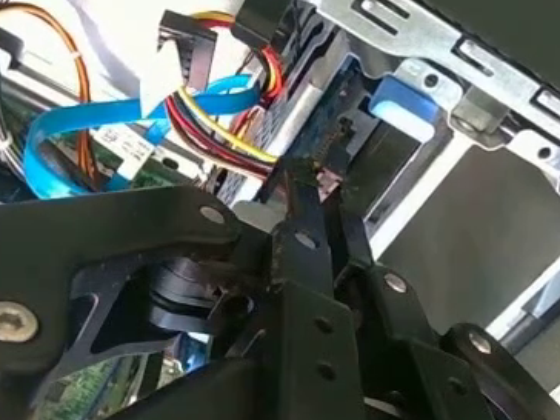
Estimate the distance between the camera and pixel column 274, row 299. Measure in inches. Roughly is fine. -> ~4 inches.
Find out if pixel column 310, row 271 is farther than 8.2 inches from the camera -> No.
Find the depth of pixel column 466, row 210. Measure in inches. Roughly is fine. -> ~10 inches.
What depth does the camera see pixel column 446, row 342 at (inches)? Roughly is fine. -> ~5 inches.
Is it pixel column 242, row 157 or pixel column 300, row 76 that's closer to the camera? -> Pixel column 242, row 157.
